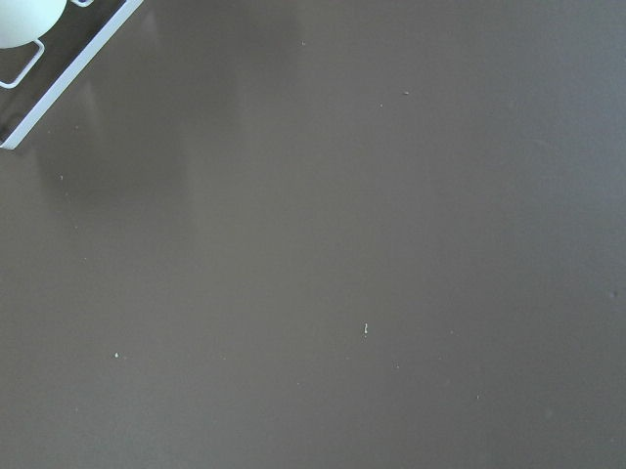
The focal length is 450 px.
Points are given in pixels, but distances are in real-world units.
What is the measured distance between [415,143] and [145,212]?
0.734ft

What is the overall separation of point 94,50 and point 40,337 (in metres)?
0.238

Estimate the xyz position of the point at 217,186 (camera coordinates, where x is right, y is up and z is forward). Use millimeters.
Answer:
(-77, 41, 366)

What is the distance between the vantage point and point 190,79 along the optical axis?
0.362m

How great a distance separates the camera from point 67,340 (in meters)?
0.375

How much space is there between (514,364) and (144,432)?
310mm

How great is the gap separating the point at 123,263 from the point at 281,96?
186 mm

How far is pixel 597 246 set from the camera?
36.3 centimetres

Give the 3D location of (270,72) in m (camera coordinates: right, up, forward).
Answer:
(-0.034, 0.131, 0.361)

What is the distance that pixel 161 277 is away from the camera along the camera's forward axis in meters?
0.371

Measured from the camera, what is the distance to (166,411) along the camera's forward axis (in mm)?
377

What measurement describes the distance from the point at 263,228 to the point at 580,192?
0.254 meters

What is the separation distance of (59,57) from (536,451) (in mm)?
502

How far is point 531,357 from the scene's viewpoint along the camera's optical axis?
14.50 inches

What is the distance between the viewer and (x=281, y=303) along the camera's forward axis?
37.0 cm

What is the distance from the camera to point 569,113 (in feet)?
1.175

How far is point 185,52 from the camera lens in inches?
14.22

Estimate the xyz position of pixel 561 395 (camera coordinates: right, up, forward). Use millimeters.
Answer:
(202, -129, 370)
